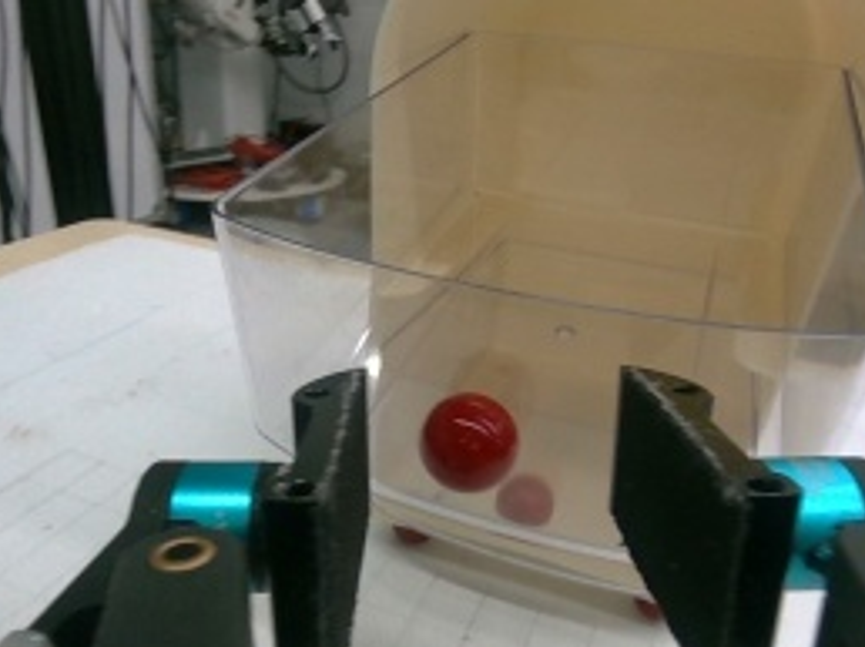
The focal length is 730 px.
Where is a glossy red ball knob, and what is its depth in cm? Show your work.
Location: (471, 427)
Edge pixels: (438, 411), (502, 475)
Size in the image = √((502 − 438)² + (475 − 411)²) = 91 px
Actual size ≈ 1.6 cm
Depth = focal length × actual size / size in the image = 730 × 1.6 / 91 = 12.8 cm
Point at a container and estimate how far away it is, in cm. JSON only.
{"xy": [585, 209], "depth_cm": 33.7}
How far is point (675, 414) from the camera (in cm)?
9.1
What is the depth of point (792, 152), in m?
0.294
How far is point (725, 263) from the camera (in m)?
0.321
